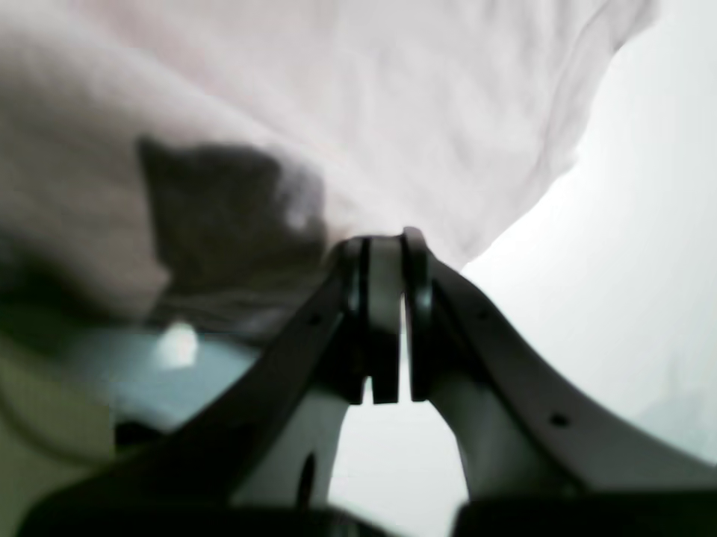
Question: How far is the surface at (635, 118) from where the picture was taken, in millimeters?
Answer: about 278 mm

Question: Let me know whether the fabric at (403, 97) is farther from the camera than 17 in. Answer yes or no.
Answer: no

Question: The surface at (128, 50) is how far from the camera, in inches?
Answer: about 5.8 in

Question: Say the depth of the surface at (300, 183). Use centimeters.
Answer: about 18.3 cm

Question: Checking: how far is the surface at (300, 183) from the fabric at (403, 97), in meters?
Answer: about 0.067 m

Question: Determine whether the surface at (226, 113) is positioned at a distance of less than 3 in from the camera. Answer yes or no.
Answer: no

